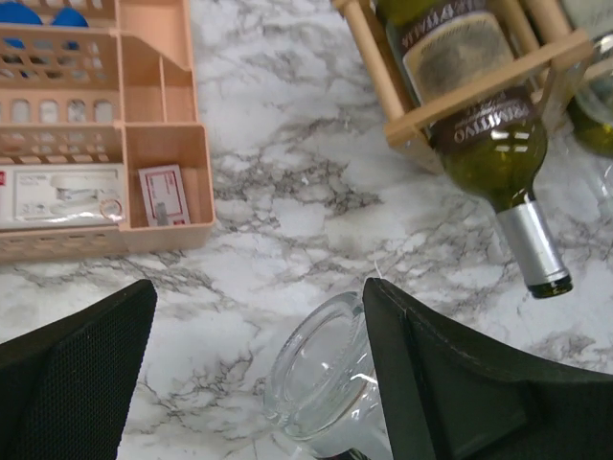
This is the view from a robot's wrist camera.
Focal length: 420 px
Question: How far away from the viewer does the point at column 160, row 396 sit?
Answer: approx. 0.348m

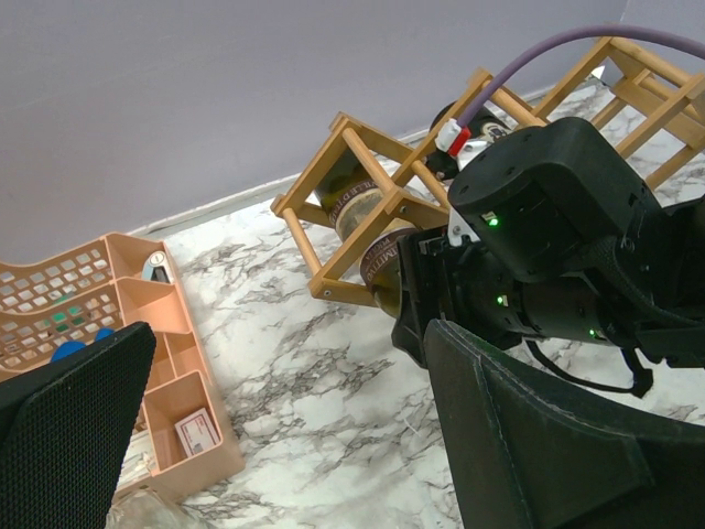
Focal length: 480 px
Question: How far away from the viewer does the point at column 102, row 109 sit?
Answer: approx. 0.566m

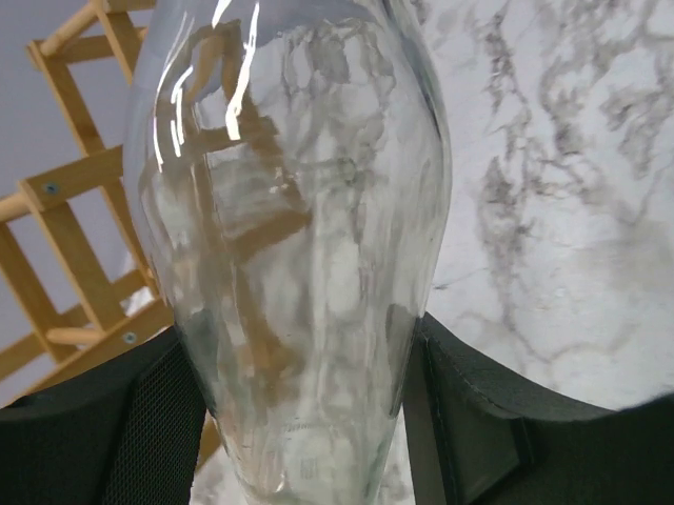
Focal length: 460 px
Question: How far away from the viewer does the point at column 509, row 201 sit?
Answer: approx. 0.339m

